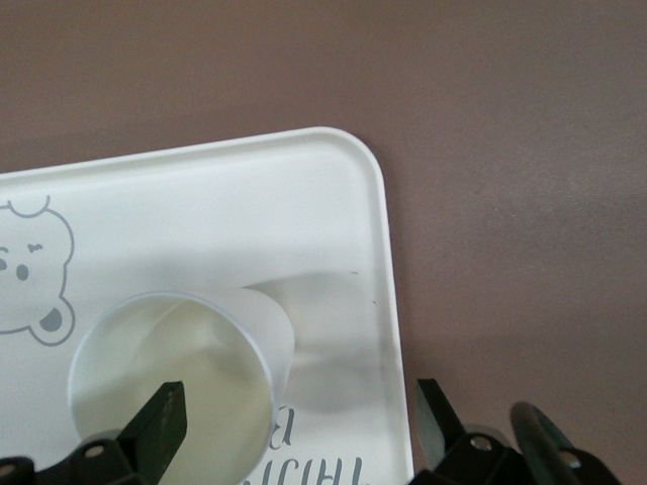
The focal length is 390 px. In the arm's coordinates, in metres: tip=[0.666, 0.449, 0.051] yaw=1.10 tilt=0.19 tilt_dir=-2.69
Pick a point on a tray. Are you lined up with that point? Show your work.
Tray: pixel (277, 214)
Going straight down, the gripper lands at: (319, 353)
Gap right in the picture ≈ -0.022 m
Gap up in the picture ≈ 0.075 m
Picture right, in the arm's axes = (cos(yaw), sin(yaw)) = (cos(1.10), sin(1.10)) = (0.454, 0.891)
Picture up, in the arm's axes = (-sin(yaw), cos(yaw)) = (-0.891, 0.454)
Move = gap right * picture right + gap up * picture up = -0.022 * (0.454, 0.891) + 0.075 * (-0.891, 0.454) = (-0.077, 0.014) m
Target = tip + move = (0.666, 0.449) + (-0.077, 0.014) = (0.589, 0.463) m
Distance to move = sqrt((-0.077)^2 + 0.014^2) = 0.078 m
Lined up (within 0.02 m)? 0.078 >= 0.02, so no
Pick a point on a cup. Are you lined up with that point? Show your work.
Cup: pixel (227, 346)
Going straight down, the gripper lands at: (319, 353)
Gap right in the picture ≈ -0.051 m
Gap up in the picture ≈ 0.003 m
Picture right, in the arm's axes = (cos(yaw), sin(yaw)) = (cos(1.10), sin(1.10)) = (0.454, 0.891)
Picture up, in the arm's axes = (-sin(yaw), cos(yaw)) = (-0.891, 0.454)
Move = gap right * picture right + gap up * picture up = -0.051 * (0.454, 0.891) + 0.003 * (-0.891, 0.454) = (-0.026, -0.044) m
Target = tip + move = (0.666, 0.449) + (-0.026, -0.044) = (0.640, 0.405) m
Distance to move = sqrt((-0.026)^2 + (-0.044)^2) = 0.051 m
Lined up (within 0.02 m)? 0.051 >= 0.02, so no
